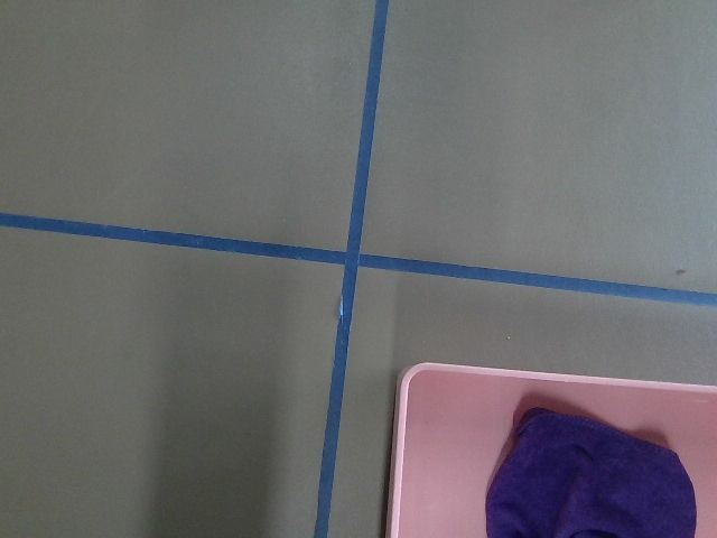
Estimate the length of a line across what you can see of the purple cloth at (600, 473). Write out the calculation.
Actual span: about 13.6 cm
Opposite edges: (496, 473), (686, 473)
Span in the image = 686 - 496 = 190 px
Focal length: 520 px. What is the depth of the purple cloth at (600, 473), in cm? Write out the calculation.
Depth = focal length * actual span / span in the image = 520 * 13.6 / 190 = 37.2 cm
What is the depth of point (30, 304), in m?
0.39
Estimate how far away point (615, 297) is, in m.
0.41
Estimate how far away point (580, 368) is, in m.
0.40
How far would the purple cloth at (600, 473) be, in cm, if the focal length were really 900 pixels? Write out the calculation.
Depth = focal length * actual span / span in the image = 900 * 13.6 / 190 = 64.4 cm
